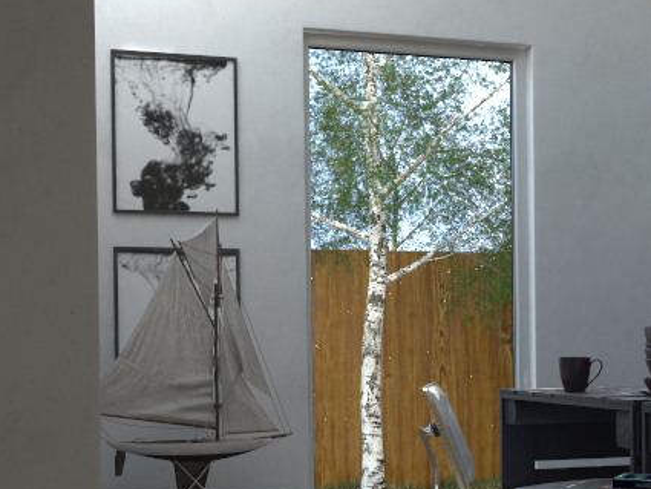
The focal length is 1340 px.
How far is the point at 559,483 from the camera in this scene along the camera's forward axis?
437 centimetres

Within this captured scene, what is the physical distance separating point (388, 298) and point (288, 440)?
713 mm

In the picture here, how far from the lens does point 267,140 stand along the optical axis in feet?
16.5

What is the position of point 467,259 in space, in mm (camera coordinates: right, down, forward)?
(569, 65, 5411)

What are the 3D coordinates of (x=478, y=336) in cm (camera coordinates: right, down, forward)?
(61, 37, 541)

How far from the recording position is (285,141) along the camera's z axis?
5054 mm

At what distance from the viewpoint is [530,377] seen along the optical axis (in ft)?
17.8

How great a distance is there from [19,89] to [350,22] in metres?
2.45

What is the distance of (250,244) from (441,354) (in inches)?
36.7

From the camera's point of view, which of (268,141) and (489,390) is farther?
(489,390)

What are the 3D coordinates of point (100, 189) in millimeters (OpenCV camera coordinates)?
(-803, -194, 4781)

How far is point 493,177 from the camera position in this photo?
5.47 metres

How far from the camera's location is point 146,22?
488 centimetres

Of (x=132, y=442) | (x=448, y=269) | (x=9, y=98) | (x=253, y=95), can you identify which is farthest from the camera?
(x=448, y=269)

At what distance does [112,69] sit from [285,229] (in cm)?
86

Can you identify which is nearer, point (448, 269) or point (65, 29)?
point (65, 29)

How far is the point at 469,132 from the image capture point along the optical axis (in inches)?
214

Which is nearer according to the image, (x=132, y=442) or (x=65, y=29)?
(x=65, y=29)

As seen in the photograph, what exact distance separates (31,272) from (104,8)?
2.14m

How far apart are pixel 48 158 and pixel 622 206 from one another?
323cm

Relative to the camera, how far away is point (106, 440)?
4.73 metres

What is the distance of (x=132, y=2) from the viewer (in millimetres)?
4868

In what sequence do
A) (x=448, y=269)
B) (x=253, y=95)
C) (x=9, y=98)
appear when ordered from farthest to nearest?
1. (x=448, y=269)
2. (x=253, y=95)
3. (x=9, y=98)
